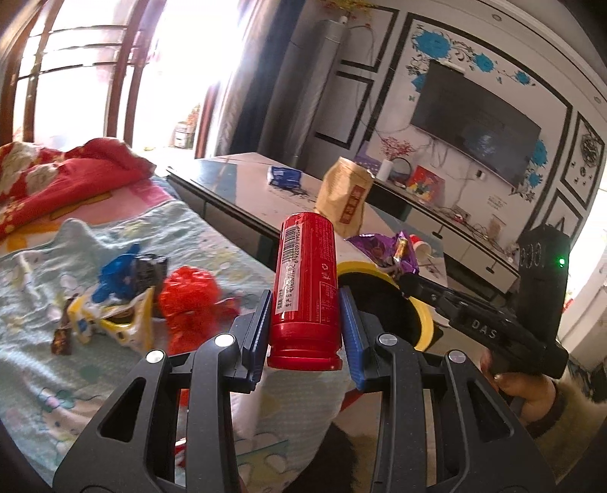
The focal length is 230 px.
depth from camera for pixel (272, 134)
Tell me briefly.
210.9 centimetres or so.
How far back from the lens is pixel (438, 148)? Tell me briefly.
It's 182.6 centimetres away.
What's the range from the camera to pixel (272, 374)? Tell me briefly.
It's roughly 21.7 centimetres from the lens.
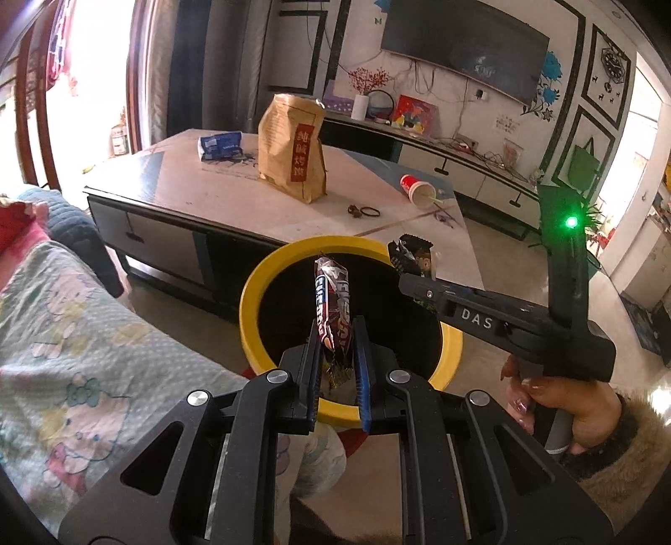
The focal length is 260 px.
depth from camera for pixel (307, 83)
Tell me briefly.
176.4 centimetres or so.
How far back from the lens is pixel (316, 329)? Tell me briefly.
It's 10.9 centimetres away.
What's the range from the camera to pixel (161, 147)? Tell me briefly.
It's roughly 84.8 centimetres from the lens.
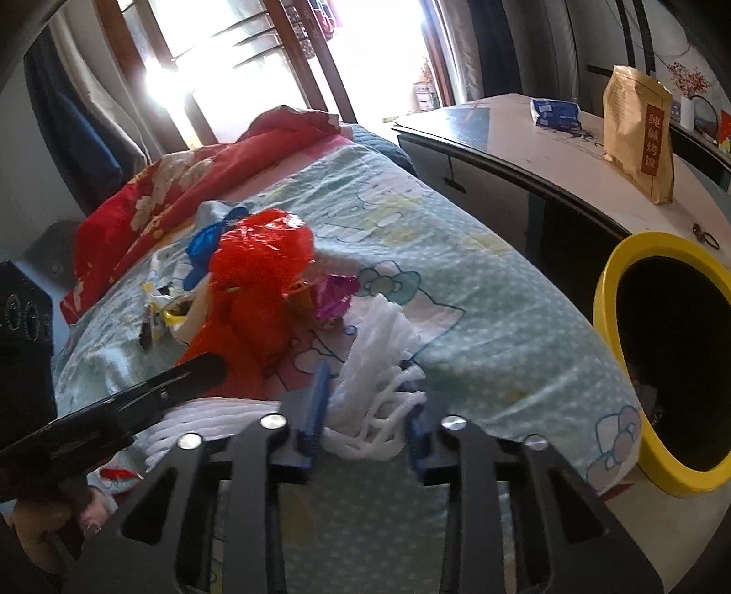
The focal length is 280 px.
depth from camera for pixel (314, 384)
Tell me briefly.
10.2 centimetres or so.
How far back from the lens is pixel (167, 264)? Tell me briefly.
It's 31.4 centimetres away.
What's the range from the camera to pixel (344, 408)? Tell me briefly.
It's roughly 10.4 centimetres from the lens.
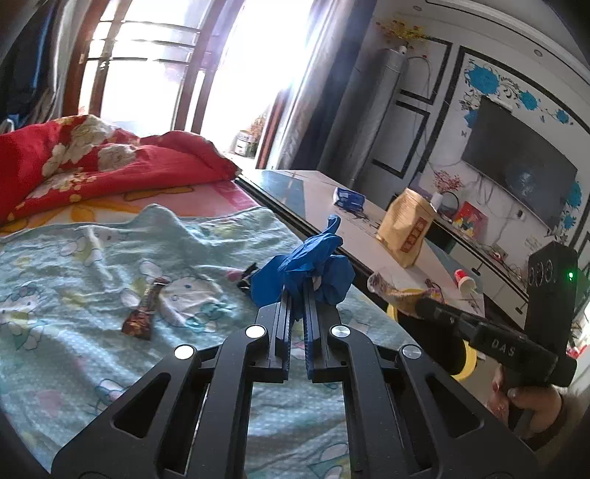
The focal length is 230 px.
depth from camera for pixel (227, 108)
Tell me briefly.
217.7 centimetres or so.
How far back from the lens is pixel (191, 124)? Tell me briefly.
It's 141.1 centimetres away.
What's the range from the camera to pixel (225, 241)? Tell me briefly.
It's roughly 34.3 centimetres from the lens.
